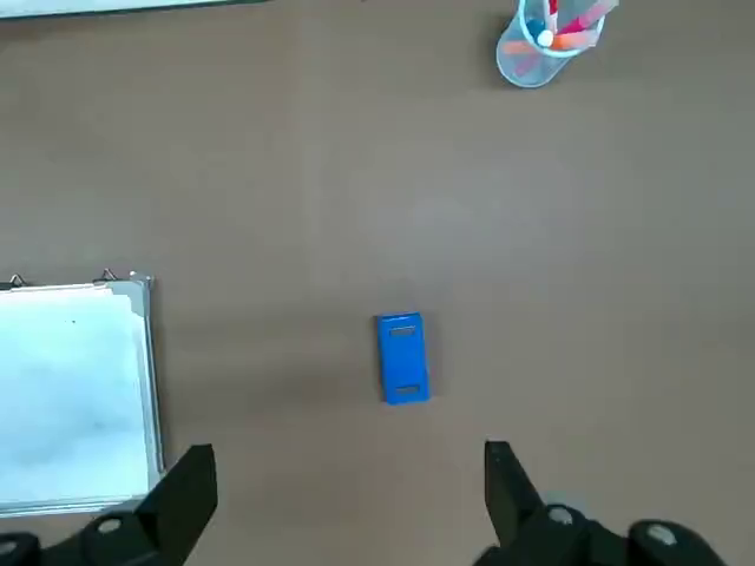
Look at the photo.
the blue block eraser located at x=399, y=330 left-right relation to gripper = right
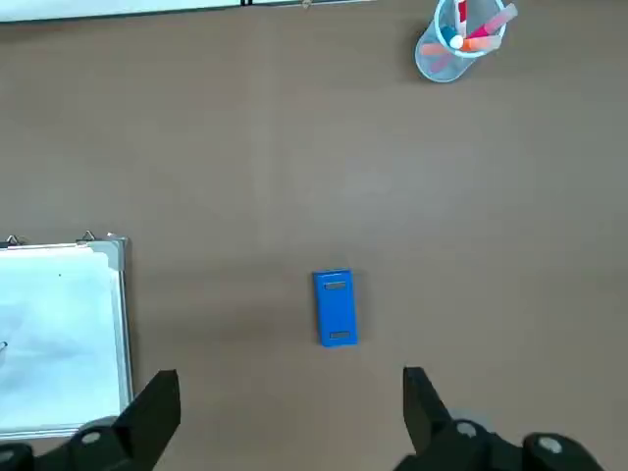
the blue eraser located at x=335, y=284 left-right relation to gripper = right
